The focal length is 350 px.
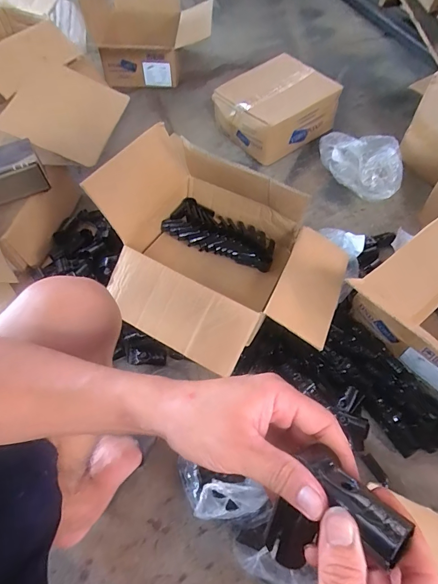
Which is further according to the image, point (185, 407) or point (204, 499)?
point (204, 499)

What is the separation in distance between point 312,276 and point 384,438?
0.355m

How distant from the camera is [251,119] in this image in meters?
1.068

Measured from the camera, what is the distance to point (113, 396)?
0.274 m

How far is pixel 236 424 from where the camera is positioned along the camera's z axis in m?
0.243

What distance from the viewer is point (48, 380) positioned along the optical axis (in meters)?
0.283

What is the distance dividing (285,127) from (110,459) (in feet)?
3.257

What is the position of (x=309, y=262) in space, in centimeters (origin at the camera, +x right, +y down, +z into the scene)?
(19.3, -6.2, 74.7)

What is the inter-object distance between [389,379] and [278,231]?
0.408 meters

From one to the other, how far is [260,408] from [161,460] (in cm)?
50.9

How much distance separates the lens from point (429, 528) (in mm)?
518

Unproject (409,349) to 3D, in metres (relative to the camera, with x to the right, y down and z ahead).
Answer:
(0.386, 0.116, 0.715)

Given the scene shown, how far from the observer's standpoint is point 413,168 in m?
1.084

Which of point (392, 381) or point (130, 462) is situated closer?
point (130, 462)

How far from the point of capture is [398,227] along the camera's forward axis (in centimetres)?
100.9

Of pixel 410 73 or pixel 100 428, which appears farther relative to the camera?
pixel 410 73

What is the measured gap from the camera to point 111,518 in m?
0.634

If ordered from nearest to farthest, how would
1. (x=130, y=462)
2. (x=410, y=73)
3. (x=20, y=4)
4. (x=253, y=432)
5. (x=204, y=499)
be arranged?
(x=253, y=432) < (x=204, y=499) < (x=130, y=462) < (x=20, y=4) < (x=410, y=73)

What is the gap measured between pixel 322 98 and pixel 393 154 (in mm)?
312

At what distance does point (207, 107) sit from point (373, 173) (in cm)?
67.7

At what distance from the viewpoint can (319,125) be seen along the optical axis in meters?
1.195

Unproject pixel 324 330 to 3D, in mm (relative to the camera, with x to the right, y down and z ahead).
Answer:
(206, 74, 686)

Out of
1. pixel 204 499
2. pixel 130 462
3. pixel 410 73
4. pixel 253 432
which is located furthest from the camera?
pixel 410 73
